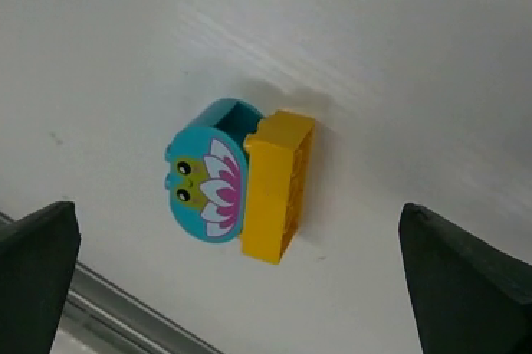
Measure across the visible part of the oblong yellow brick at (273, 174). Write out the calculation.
Physical size ≈ 7.0 cm
Opposite edges: (259, 259), (284, 111)
Size in pixels = √((284 − 259)² + (259 − 111)²) = 150 px
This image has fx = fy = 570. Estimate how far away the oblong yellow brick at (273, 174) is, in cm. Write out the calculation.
Distance = focal length × physical size / size in pixels = 570 × 7.0 / 150 = 26.6 cm
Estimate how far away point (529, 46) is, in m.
0.210
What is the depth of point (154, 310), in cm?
36.1
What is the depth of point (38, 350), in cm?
12.4
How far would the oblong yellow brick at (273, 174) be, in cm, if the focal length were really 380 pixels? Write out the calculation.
Distance = focal length × physical size / size in pixels = 380 × 7.0 / 150 = 17.7 cm
